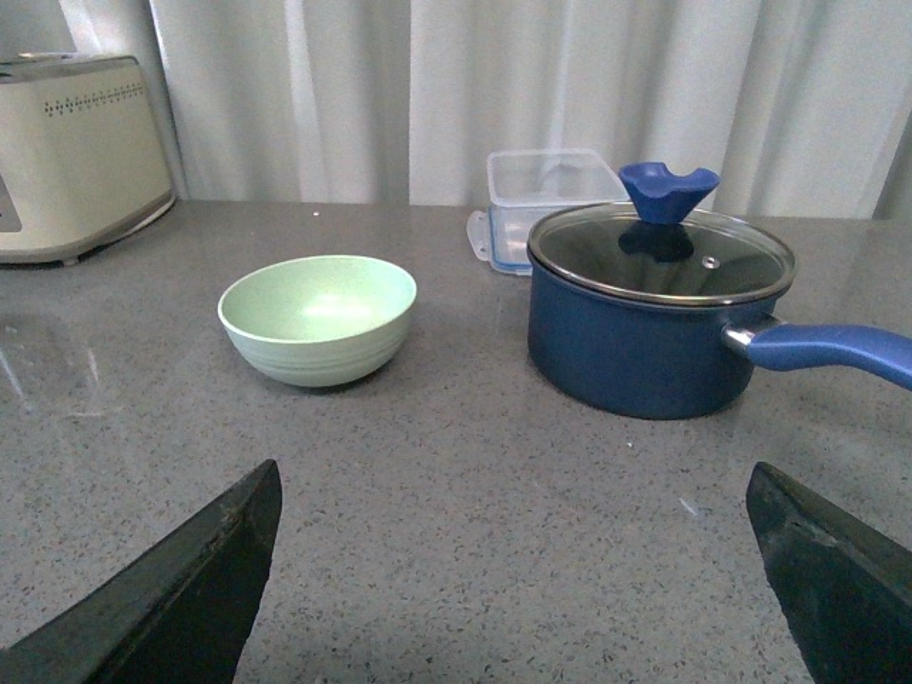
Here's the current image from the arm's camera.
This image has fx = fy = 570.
Does the end effector have to travel left to line up with the green bowl at pixel column 319, row 317? Write 1 for yes and 0 for no. -> 1
remaining TCP advance to the green bowl at pixel column 319, row 317? -> 32.5cm
